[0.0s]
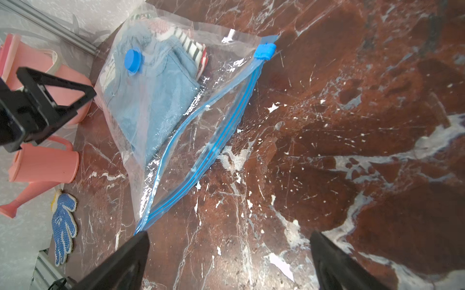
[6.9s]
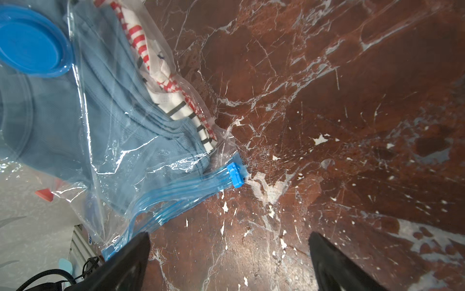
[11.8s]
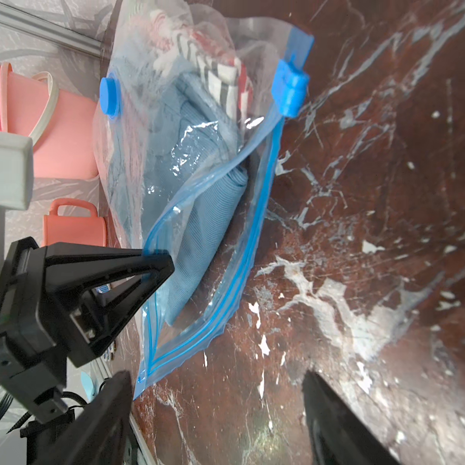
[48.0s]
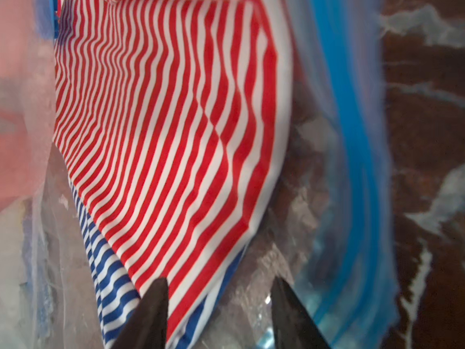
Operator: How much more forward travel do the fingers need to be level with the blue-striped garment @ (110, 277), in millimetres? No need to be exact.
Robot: 55
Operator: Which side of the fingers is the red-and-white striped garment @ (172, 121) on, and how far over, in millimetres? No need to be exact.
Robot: left: 24
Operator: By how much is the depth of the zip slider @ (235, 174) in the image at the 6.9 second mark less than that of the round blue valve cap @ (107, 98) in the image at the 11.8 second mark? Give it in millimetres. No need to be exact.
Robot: 63
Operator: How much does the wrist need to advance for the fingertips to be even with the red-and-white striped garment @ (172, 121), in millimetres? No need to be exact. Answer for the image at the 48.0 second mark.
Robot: 72
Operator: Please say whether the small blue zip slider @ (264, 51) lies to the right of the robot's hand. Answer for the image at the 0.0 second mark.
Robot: yes
